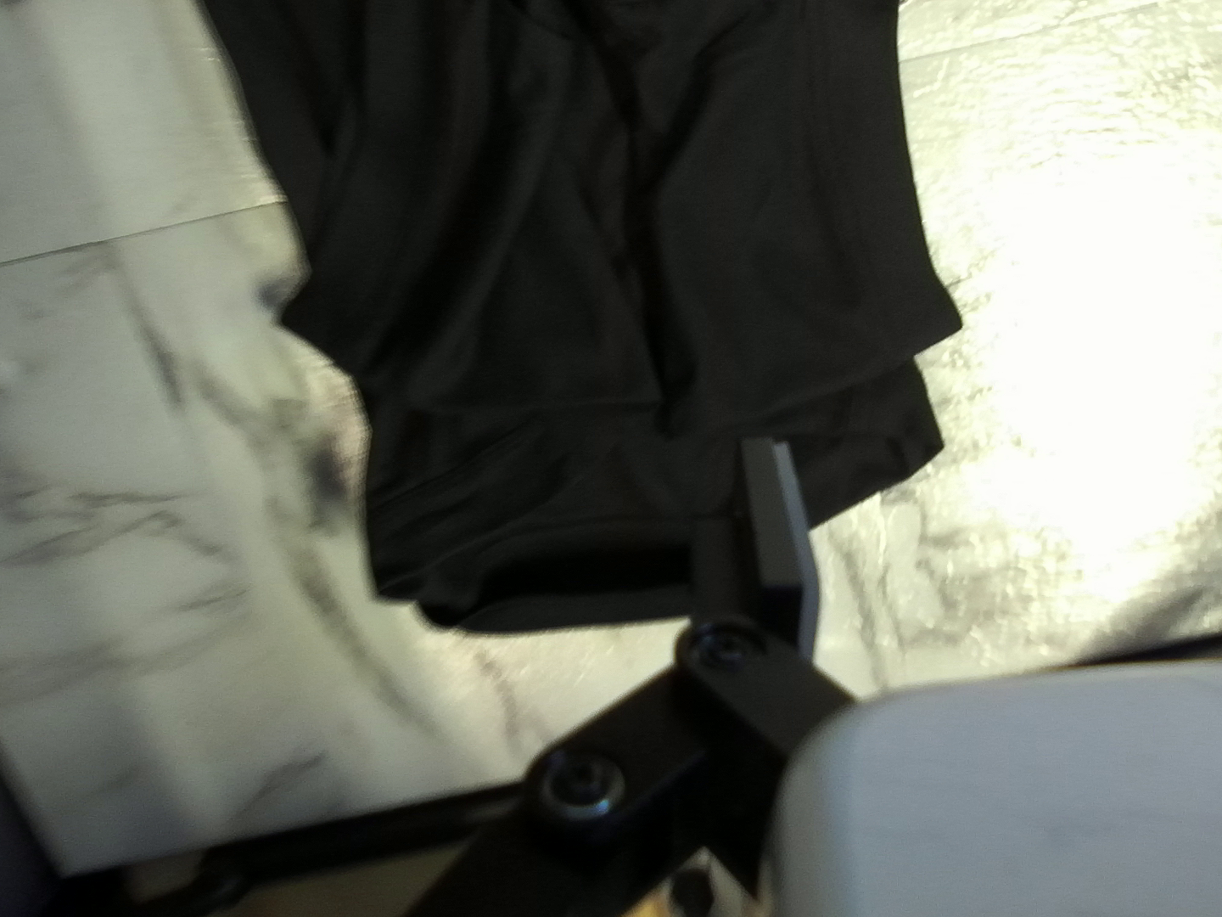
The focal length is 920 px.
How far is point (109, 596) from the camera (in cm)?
44.3
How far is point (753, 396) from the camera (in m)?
0.397
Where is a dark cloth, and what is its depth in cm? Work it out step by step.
Location: (623, 284)
Edge pixels: (302, 335), (917, 212)
Span in the image = sqrt((917 - 302)^2 + (335 - 212)^2) = 627 px
Actual span ≈ 26.5 cm
Distance from the camera = focal length * actual span / span in the image = 920 * 26.5 / 627 = 38.9 cm
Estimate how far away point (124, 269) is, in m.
0.389
